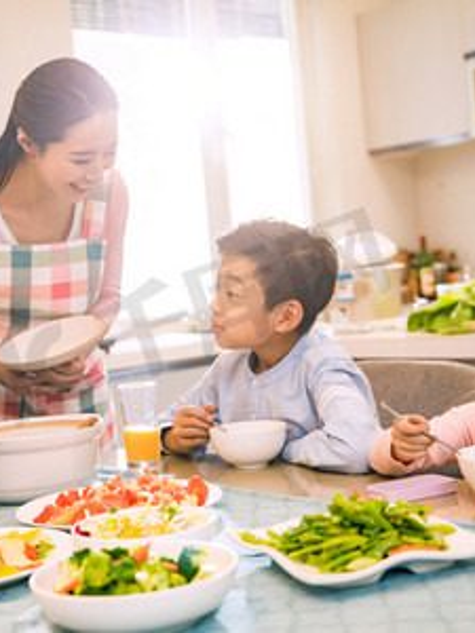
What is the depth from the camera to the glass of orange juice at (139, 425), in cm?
145.3
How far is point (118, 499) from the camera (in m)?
1.08
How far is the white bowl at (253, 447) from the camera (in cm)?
134.5
